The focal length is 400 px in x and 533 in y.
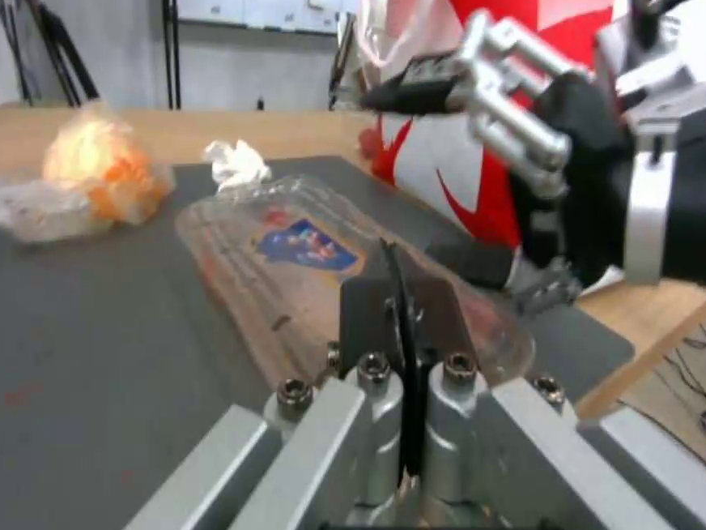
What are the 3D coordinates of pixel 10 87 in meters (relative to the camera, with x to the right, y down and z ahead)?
(-1.234, -0.481, 1.412)

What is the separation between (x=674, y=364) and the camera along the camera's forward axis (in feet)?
4.815

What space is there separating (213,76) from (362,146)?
243.4 cm

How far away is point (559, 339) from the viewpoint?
25.0cm

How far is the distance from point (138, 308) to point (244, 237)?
0.282 feet

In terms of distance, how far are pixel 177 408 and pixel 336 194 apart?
0.252 meters

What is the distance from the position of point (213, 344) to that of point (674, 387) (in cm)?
169.6

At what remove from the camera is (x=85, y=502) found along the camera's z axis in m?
0.142

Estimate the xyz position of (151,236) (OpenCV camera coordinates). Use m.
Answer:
(-0.155, -0.017, 0.302)

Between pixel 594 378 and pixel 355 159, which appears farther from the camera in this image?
pixel 355 159

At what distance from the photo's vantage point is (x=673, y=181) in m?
0.145

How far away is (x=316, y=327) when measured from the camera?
230 mm

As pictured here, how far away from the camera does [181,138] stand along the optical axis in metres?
0.541

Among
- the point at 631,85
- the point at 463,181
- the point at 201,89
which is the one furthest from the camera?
the point at 201,89

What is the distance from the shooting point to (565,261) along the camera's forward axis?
19.1cm

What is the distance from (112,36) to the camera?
7.410ft

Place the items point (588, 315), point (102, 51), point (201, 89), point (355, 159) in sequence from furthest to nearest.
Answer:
point (201, 89)
point (102, 51)
point (355, 159)
point (588, 315)

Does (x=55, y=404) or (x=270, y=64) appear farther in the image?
(x=270, y=64)

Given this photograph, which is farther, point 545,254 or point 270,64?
point 270,64

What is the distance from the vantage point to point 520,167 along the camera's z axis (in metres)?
0.165

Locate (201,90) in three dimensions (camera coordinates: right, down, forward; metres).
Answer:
(-1.023, -0.885, 2.653)

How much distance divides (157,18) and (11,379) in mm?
2658

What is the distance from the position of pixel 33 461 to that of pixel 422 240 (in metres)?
0.281
